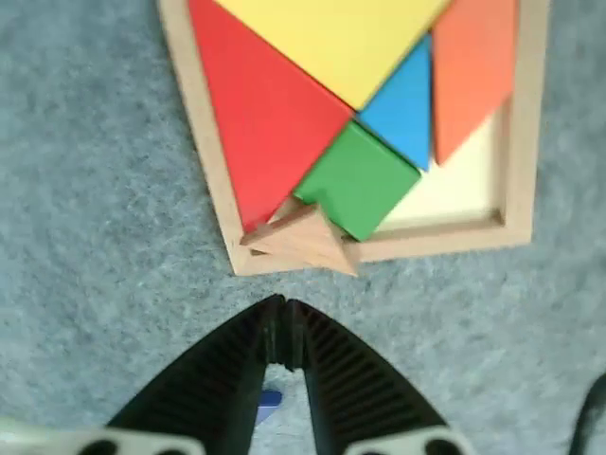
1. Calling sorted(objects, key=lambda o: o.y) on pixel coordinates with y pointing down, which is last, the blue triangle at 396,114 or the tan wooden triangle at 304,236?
The tan wooden triangle.
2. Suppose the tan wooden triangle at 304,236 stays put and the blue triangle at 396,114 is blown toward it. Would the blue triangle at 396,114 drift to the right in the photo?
No.
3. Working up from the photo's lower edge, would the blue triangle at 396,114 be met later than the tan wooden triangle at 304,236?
Yes.
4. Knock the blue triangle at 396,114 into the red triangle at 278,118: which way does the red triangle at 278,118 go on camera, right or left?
Left.
